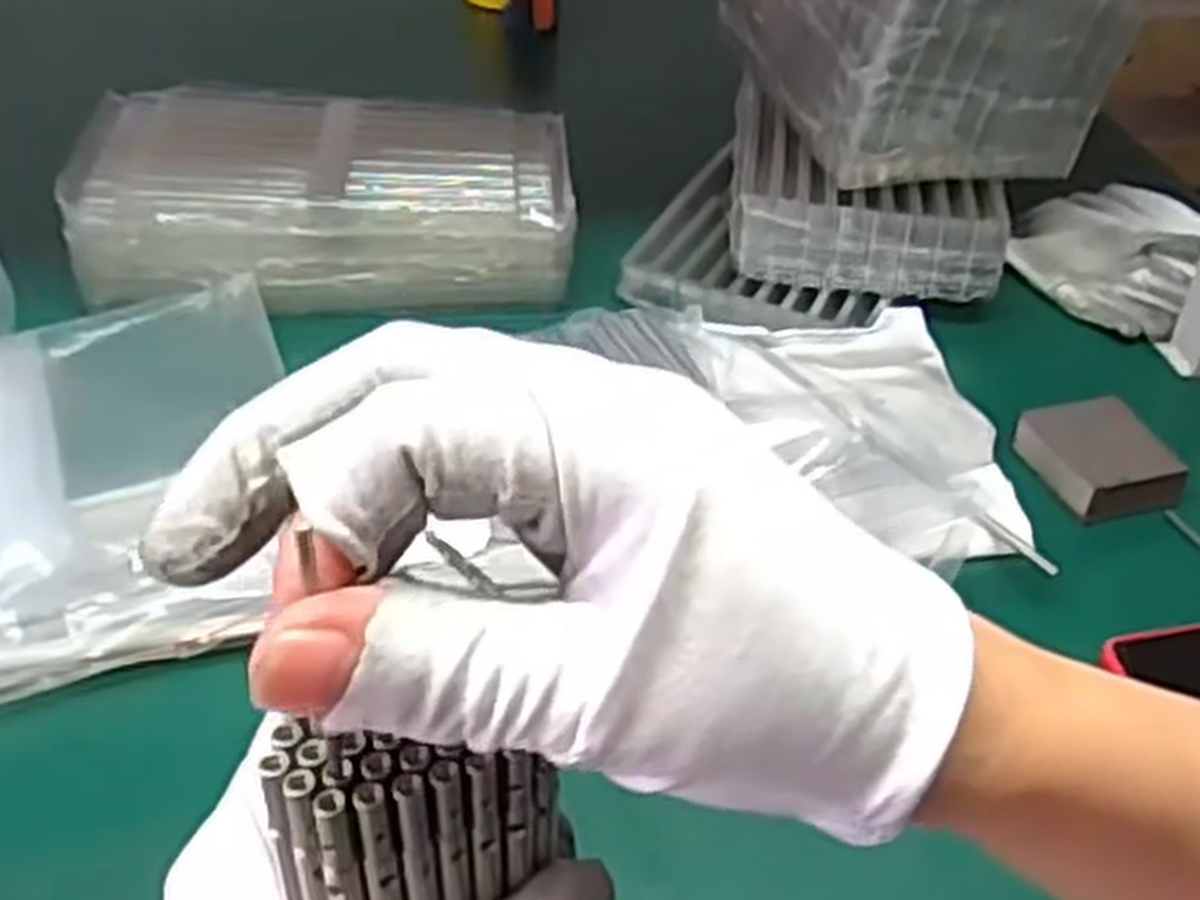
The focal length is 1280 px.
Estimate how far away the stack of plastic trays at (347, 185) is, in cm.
81.3
